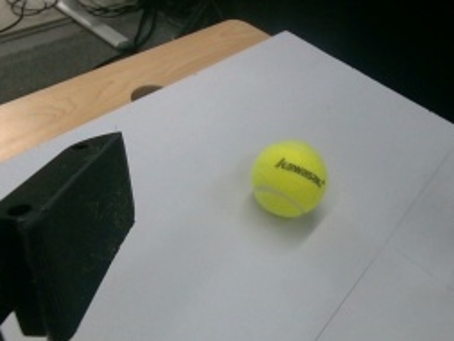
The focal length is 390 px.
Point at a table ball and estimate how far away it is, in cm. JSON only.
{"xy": [291, 180], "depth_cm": 31.6}
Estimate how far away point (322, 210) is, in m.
0.374
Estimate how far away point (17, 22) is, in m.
1.688
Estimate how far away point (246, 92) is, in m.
0.482
